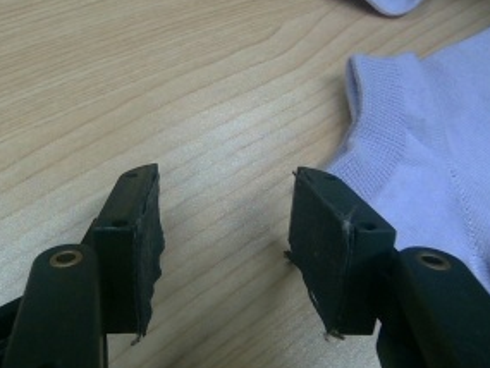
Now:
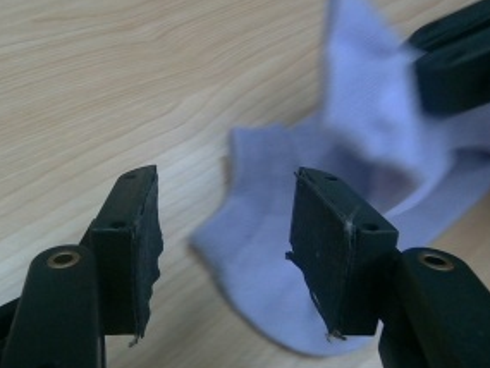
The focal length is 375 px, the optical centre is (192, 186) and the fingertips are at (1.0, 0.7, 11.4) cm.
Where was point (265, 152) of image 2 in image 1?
[394, 86]
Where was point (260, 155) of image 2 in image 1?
[387, 90]
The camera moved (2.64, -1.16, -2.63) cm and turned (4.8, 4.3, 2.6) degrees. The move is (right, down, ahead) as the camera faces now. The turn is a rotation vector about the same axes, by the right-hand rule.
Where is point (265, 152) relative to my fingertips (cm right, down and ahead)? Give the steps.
In image 1: (394, 86)
Lens distortion: small
Without the rotation = (394, 86) rotated by (-4.8, -4.3, -2.6) degrees = (352, 114)
Disparity in x = 352 - 265 = 87 px
Pixels from centre = 352 - 192 = 160 px
Depth = (focal length * move right - pixels from centre * move ahead) / disparity = (375 * 2.64 - 160 * (-2.63)) / 87 = (990 - (-420.8)) / 87 = 1410.8 / 87 = 16.2 cm
Right of the camera = (x - centre x) * depth / focal length = (265 - 192) * 16.2 / 375 = 3.2 cm
Down from the camera = (y - centre y) * depth / focal length = (152 - 186) * 16.2 / 375 = -1.5 cm
From the fingertips = (right, down, depth) - fingertips = (3.2, -1.5, 16.2) - (1.0, 0.7, 11.4) = (2.2, -2.2, 4.8) cm
Between the fingers? no
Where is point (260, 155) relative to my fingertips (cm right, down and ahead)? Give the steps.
In image 1: (387, 90)
Lens distortion: small
Without the rotation = (387, 90) rotated by (-4.8, -4.3, -2.6) degrees = (346, 118)
Disparity in x = 346 - 260 = 86 px
Pixels from centre = 346 - 192 = 154 px
Depth = (focal length * move right - pixels from centre * move ahead) / disparity = (375 * 2.64 - 154 * (-2.63)) / 86 = (990 - (-405.02)) / 86 = 1395.02 / 86 = 16.2 cm
Right of the camera = (x - centre x) * depth / focal length = (260 - 192) * 16.2 / 375 = 2.9 cm
Down from the camera = (y - centre y) * depth / focal length = (155 - 186) * 16.2 / 375 = -1.3 cm
From the fingertips = (right, down, depth) - fingertips = (2.9, -1.3, 16.2) - (1.0, 0.7, 11.4) = (1.9, -2.0, 4.8) cm
Between the fingers? no
